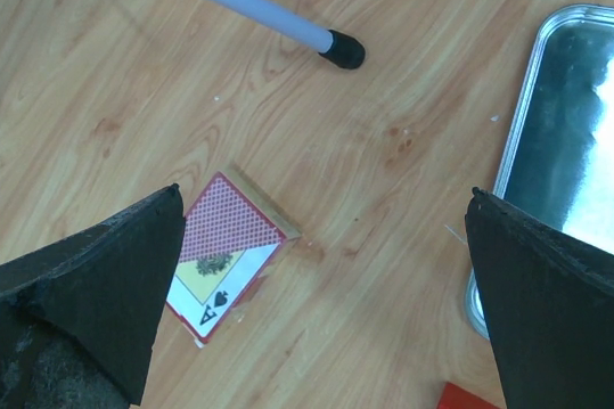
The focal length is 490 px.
Sweeping your eyes across from the left edge, would the silver tray at (x=565, y=91) be seen before or after the midpoint?
=> after
With col = int(2 * x / width), which index would the silver tray at (x=565, y=91) get, column 1 or column 0?
=> column 1
